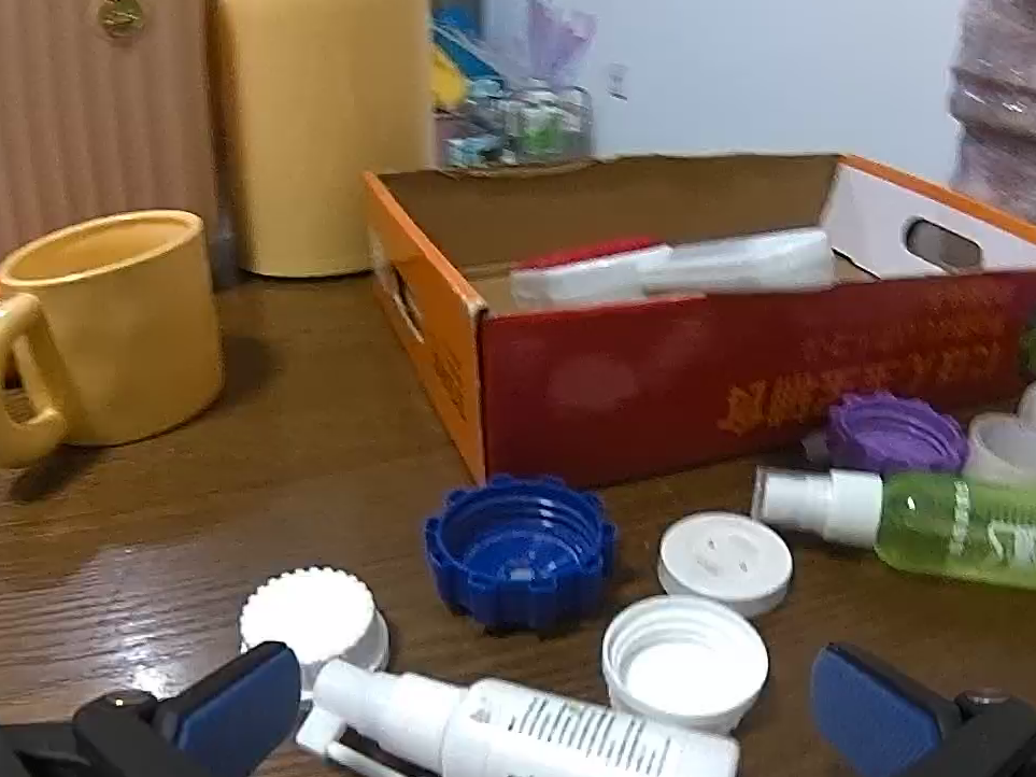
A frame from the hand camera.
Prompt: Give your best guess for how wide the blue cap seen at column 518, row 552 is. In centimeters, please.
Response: 5.4 centimeters

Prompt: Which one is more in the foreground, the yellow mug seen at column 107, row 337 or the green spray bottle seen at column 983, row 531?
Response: The green spray bottle

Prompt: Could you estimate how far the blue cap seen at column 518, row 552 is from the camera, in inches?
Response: 9.5 inches

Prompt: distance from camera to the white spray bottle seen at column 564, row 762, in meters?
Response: 0.156 meters

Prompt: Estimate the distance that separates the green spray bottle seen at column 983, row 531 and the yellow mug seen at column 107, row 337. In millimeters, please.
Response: 323 millimeters

